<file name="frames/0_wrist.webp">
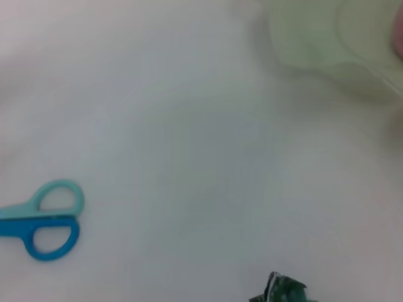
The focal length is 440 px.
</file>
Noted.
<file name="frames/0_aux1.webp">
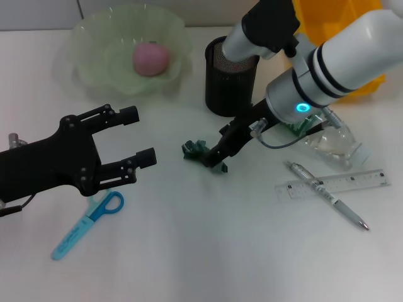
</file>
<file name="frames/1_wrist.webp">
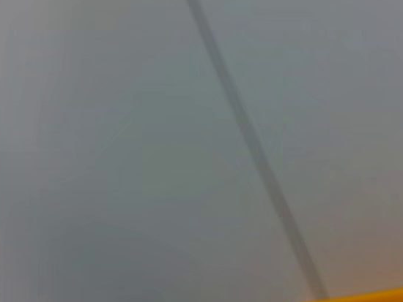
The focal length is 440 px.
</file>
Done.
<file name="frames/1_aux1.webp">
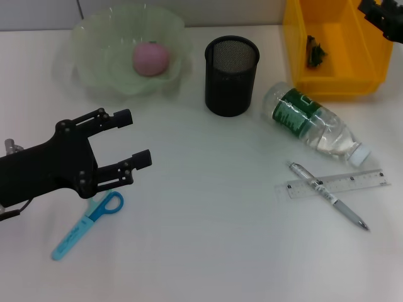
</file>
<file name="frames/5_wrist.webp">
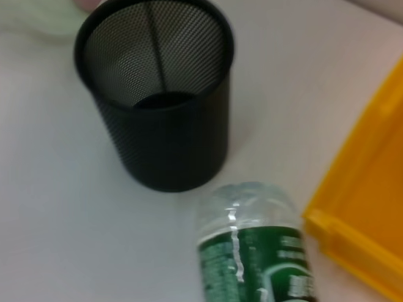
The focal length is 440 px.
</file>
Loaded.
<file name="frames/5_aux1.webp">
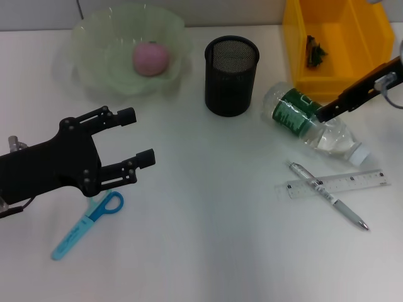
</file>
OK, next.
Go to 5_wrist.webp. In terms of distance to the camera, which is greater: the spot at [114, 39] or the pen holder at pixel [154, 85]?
Probably the pen holder at pixel [154, 85].

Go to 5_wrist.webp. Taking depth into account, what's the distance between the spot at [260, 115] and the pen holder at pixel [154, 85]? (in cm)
It comes to 8.0 cm.

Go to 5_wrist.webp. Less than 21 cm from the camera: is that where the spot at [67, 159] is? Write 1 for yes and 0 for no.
0

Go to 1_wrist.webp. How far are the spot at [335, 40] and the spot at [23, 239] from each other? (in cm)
Estimated: 37.7 cm.

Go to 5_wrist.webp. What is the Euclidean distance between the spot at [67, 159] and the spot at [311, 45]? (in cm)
Estimated: 20.7 cm.

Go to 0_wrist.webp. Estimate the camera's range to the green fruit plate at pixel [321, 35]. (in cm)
Roughly 32.4 cm.

